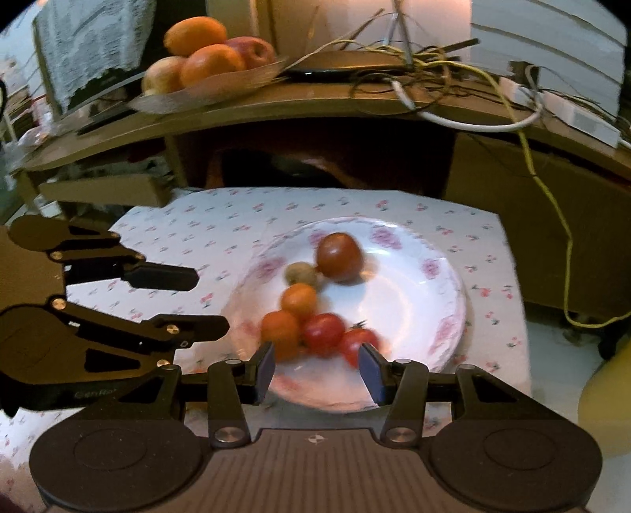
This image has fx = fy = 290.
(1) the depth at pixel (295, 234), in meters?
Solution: 0.270 m.
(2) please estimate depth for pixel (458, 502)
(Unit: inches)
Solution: 1.3 in.
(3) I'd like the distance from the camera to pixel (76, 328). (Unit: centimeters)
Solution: 10.0 cm.
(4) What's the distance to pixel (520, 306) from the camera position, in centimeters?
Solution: 22.0 cm.
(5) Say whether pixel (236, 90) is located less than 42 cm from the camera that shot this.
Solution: Yep.
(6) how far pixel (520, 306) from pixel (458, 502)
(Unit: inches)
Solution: 9.8 in.
